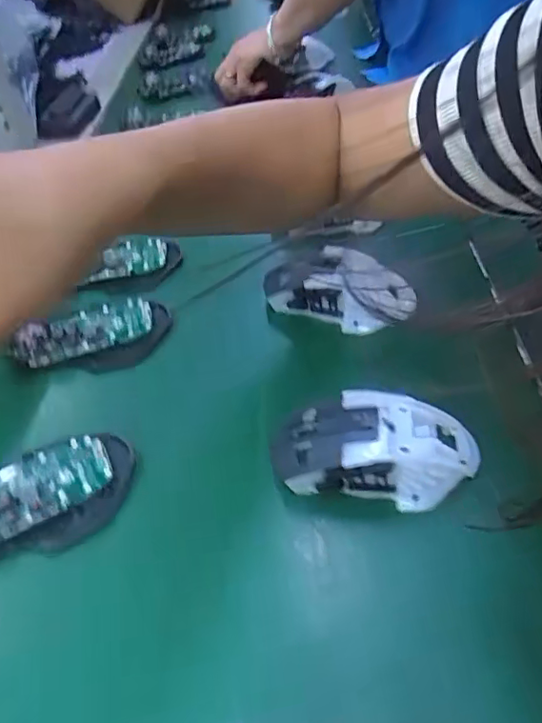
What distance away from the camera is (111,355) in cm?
43.2

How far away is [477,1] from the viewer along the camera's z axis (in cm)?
60.4

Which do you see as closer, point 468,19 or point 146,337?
point 146,337

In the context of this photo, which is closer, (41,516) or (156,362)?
(41,516)

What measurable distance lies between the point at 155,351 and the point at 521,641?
0.31 meters

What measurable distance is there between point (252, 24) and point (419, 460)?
4.265 ft

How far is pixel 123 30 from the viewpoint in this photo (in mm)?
1092

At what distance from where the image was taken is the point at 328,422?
1.075ft

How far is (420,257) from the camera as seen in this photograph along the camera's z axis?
46.8cm

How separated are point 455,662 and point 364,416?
0.14 metres

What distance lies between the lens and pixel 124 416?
42.3 cm

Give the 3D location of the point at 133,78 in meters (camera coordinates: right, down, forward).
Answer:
(-0.200, -0.423, 0.881)

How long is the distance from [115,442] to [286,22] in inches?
19.87

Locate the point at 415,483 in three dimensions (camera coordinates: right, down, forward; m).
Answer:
(0.080, 0.067, 0.308)

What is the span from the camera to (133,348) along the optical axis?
43.7 centimetres

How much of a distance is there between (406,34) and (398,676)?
2.265 ft

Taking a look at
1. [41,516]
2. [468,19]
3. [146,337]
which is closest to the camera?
[41,516]

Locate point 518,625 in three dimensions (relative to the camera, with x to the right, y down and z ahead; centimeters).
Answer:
(13.3, 14.1, 29.5)

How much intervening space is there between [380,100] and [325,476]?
0.24 meters

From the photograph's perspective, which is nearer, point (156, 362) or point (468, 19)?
point (156, 362)

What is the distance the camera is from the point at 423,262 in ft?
1.54

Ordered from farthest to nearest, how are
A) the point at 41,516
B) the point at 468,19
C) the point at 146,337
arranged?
the point at 468,19, the point at 146,337, the point at 41,516

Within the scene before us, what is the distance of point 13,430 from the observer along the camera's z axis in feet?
1.31
